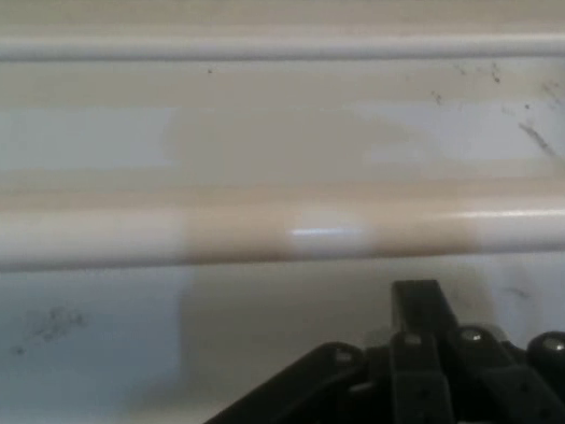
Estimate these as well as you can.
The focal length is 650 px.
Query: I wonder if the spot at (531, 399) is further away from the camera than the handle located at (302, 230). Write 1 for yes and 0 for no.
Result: 0
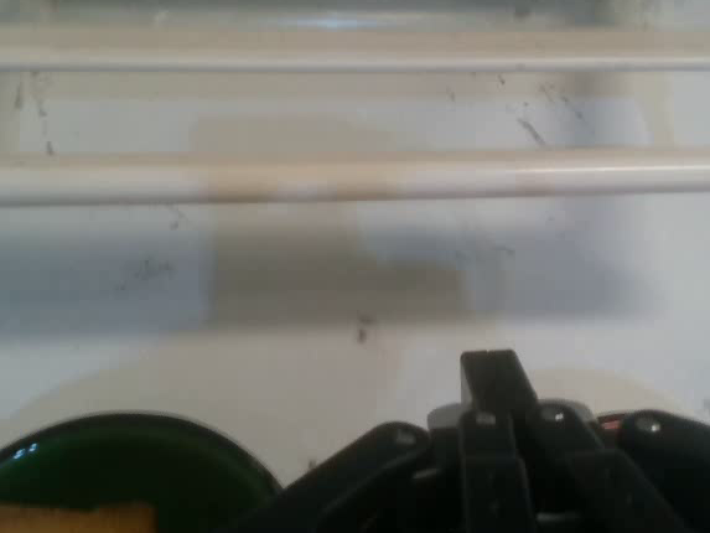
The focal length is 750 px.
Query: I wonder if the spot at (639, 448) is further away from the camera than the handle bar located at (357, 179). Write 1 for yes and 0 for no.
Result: 0
